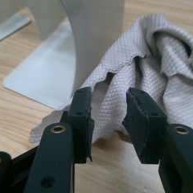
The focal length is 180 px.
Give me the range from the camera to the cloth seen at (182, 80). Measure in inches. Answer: Somewhere near 5.5 inches.
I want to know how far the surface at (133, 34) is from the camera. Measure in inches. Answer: Roughly 6.2 inches.
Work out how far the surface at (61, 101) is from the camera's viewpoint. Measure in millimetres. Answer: Roughly 170 millimetres.
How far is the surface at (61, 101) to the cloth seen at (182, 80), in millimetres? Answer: Somewhere around 109 millimetres.
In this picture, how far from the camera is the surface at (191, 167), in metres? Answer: Around 0.051 metres.
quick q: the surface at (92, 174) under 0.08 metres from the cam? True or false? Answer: false
